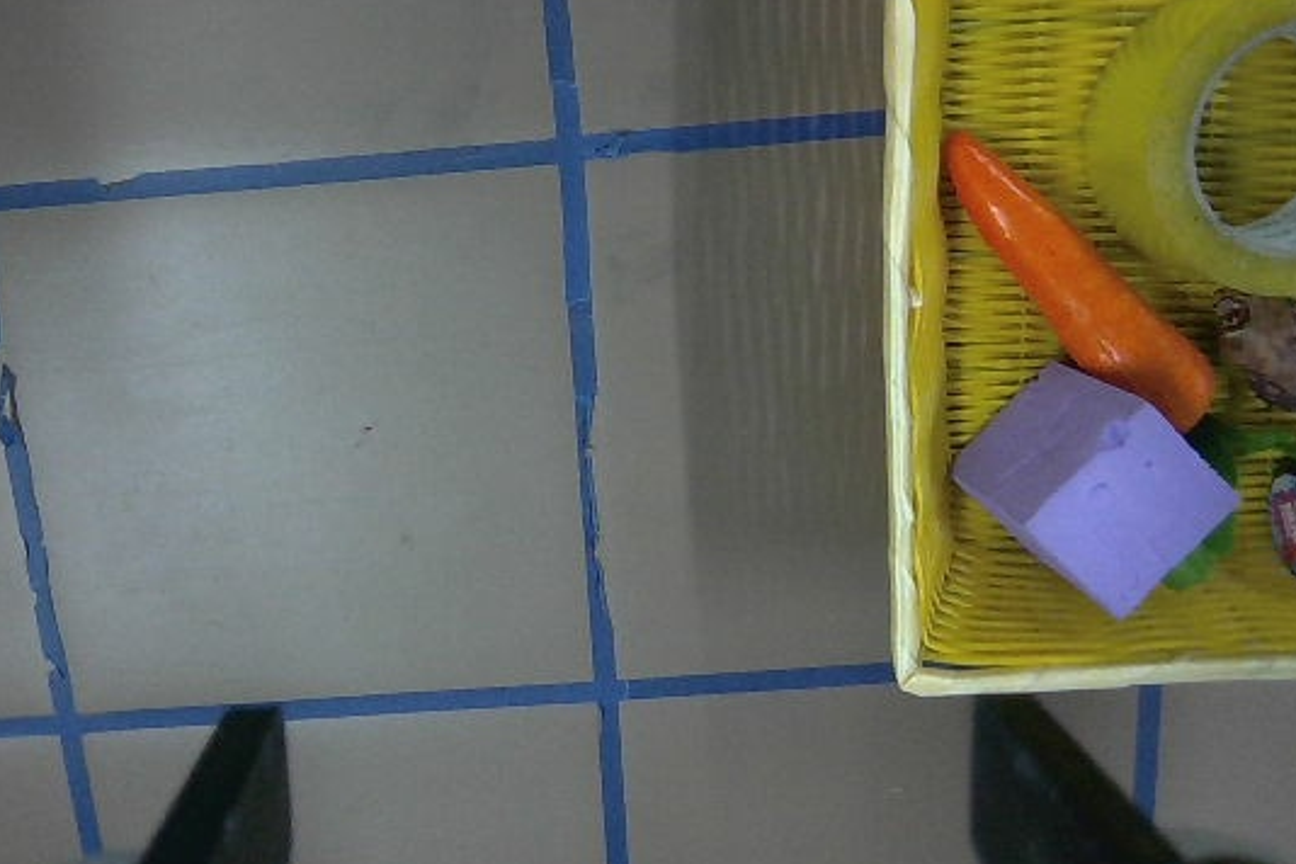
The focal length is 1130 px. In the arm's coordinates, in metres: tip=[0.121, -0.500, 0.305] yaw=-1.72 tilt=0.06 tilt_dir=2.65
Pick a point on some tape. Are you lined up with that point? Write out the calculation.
Tape: at (1156, 86)
Spot straight below the gripper: (588, 343)
Offset right in the picture ≈ 0.200 m
Offset up in the picture ≈ 0.096 m
Picture right, in the arm's axes = (cos(yaw), sin(yaw)) = (cos(-1.72), sin(-1.72)) = (-0.149, -0.989)
Picture up, in the arm's axes = (-sin(yaw), cos(yaw)) = (0.989, -0.149)
Move = offset right × picture right + offset up × picture up = 0.200 × (-0.149, -0.989) + 0.096 × (0.989, -0.149) = (0.065, -0.212) m
New position = tip + move = (0.121, -0.500) + (0.065, -0.212) = (0.186, -0.712) m
Distance to move = √(0.065² + (-0.212)²) = 0.222 m
Lined up (within 0.02 m)? 0.222 ≥ 0.02, so no
